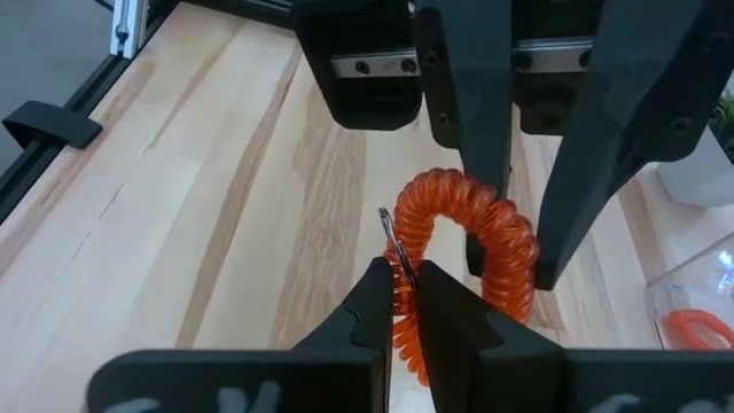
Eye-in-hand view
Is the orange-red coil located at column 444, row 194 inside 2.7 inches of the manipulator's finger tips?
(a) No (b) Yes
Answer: b
